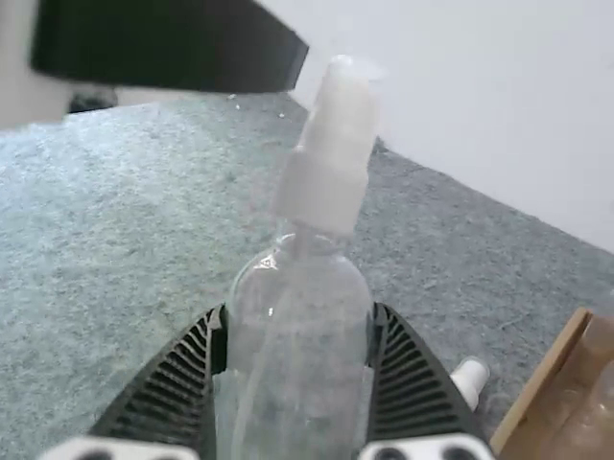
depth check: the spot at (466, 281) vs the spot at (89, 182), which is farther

The spot at (89, 182)

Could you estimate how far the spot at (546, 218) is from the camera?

40.7cm

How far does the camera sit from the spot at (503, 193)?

42.7cm

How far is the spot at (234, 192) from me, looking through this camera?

38.3cm

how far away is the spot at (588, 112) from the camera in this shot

35.8cm

